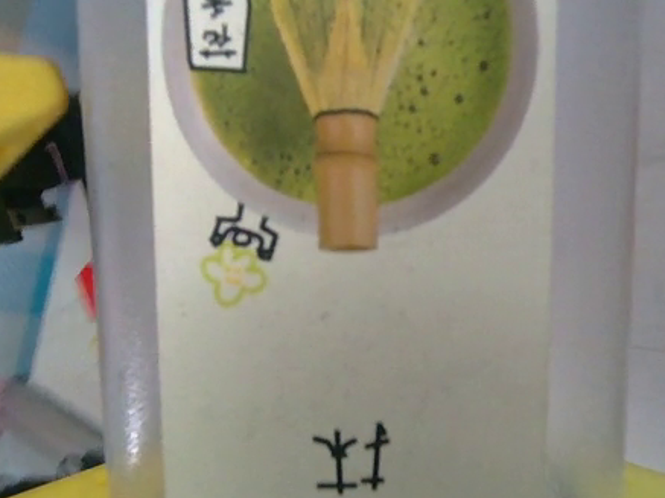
Operator: When you look at this photo, can you tell me which of the two, the spot at pixel column 254, row 198 or the spot at pixel column 72, row 195, is positioned farther away from the camera that took it?
Robot: The spot at pixel column 72, row 195
Operator: The spot at pixel column 6, row 177 or the spot at pixel column 14, row 480: which one is nearer the camera?
Robot: The spot at pixel column 6, row 177
Operator: Between the spot at pixel column 460, row 328 and the spot at pixel column 664, row 26, what's the distance?
Robot: 42.5 cm
Operator: Report the point-to-point distance between the spot at pixel column 6, row 177 and the spot at pixel column 14, row 480.
Robot: 65.3 cm
Operator: Which has the larger depth value, the spot at pixel column 664, row 26 or the spot at pixel column 154, row 319?
Robot: The spot at pixel column 664, row 26
Operator: In this image, is the spot at pixel column 460, row 328 over 7 cm away from the camera?
Robot: Nope
